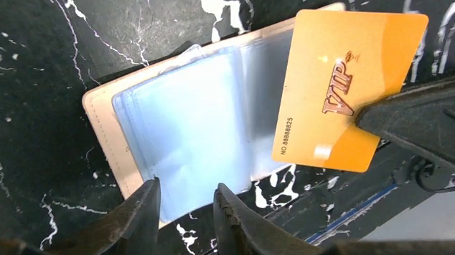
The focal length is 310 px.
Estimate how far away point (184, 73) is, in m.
0.159
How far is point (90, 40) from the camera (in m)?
0.141
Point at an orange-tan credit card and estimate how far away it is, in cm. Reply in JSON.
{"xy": [352, 47], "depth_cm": 14.1}
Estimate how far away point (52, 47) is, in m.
0.136
